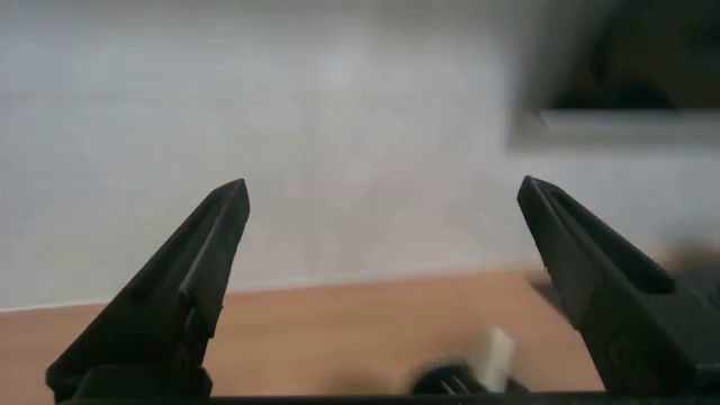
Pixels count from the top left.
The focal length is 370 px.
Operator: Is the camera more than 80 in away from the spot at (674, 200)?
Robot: no
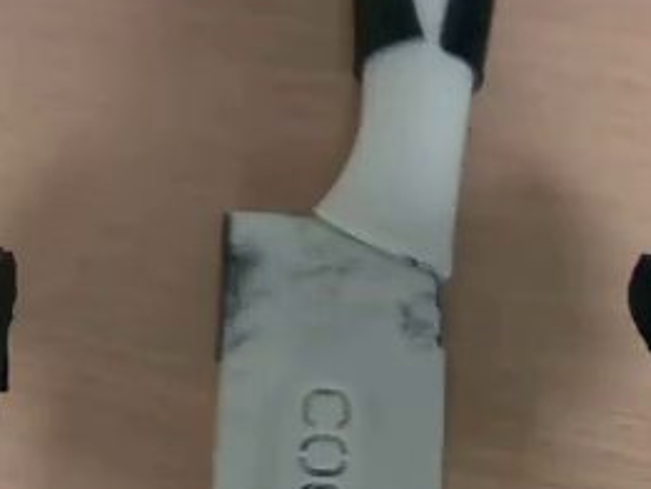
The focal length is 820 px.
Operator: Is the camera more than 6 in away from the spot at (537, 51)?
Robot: yes
